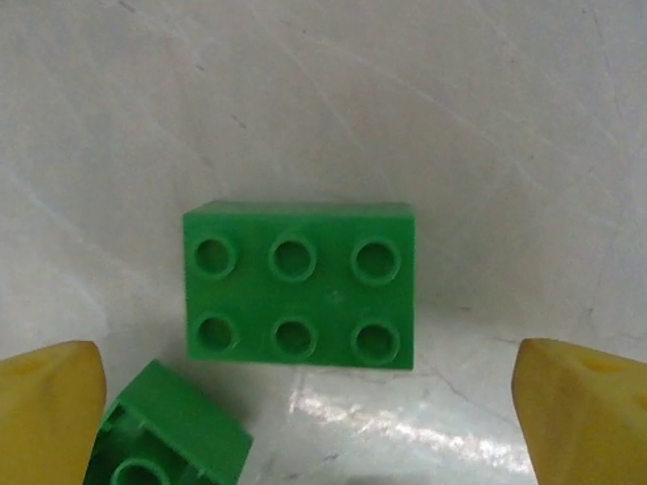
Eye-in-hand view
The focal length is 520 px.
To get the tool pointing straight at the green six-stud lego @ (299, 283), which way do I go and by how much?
Left by 2 millimeters, then up by 8 millimeters.
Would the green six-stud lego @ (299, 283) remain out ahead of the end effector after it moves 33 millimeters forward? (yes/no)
No.
